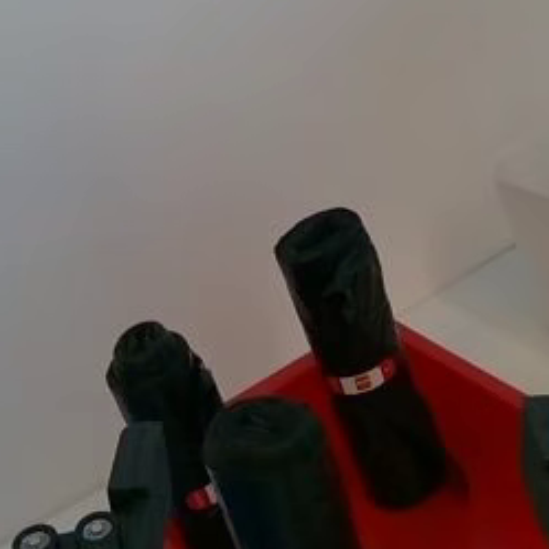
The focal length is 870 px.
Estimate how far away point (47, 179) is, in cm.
49.8
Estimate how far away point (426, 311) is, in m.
0.64
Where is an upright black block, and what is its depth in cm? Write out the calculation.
Location: (285, 508)
Endpoints: (231, 529), (343, 495)
Size in pixels = √((343 - 231)² + (529 - 495)²) = 117 px
Real size ≈ 3.8 cm
Distance from the camera = focal length × real size / size in pixels = 870 × 3.8 / 117 = 28.3 cm
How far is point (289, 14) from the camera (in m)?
0.55
